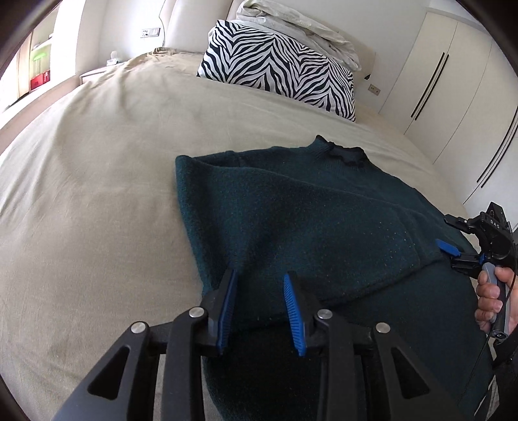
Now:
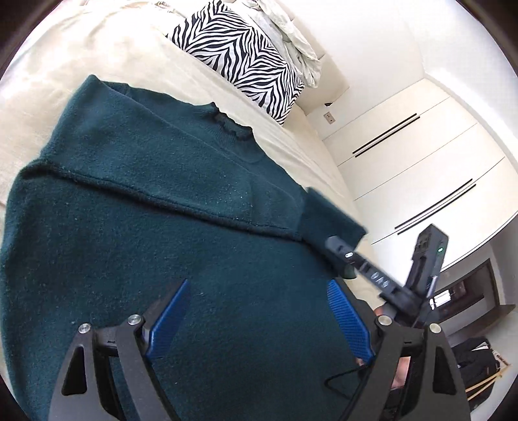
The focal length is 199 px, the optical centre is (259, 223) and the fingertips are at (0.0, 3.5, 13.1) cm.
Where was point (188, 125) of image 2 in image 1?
[320, 176]
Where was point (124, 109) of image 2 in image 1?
[262, 188]
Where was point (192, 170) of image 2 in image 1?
[361, 234]
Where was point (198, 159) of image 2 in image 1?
[356, 216]
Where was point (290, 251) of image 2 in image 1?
[447, 270]
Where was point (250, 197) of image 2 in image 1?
[409, 235]
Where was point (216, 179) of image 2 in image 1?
[378, 231]
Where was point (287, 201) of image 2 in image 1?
[423, 222]
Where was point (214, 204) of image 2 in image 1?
[391, 262]
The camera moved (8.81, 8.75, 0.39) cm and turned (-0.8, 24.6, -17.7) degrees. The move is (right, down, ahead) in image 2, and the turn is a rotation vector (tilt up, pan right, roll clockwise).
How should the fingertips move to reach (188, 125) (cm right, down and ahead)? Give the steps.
In image 1: (320, 176)
Lens distortion: too large to triangulate
Estimated depth ≈ 24.3 cm
Right of the camera ≈ -10.1 cm
Down from the camera ≈ -13.9 cm
From the fingertips = (right, down, depth) - fingertips = (-10.1, -13.9, 24.3) - (0.0, 3.5, 13.1) = (-10.1, -17.4, 11.2) cm
Between the fingers? no
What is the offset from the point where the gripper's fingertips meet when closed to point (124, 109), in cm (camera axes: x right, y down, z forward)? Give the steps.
In image 1: (262, 188)
Lens distortion: too large to triangulate
Estimated depth ≈ 16.0 cm
Right of the camera ≈ -15.5 cm
Down from the camera ≈ -13.1 cm
From the fingertips = (right, down, depth) - fingertips = (-15.5, -13.1, 16.0) - (0.0, 3.5, 13.1) = (-15.5, -16.6, 2.9) cm
Between the fingers? no
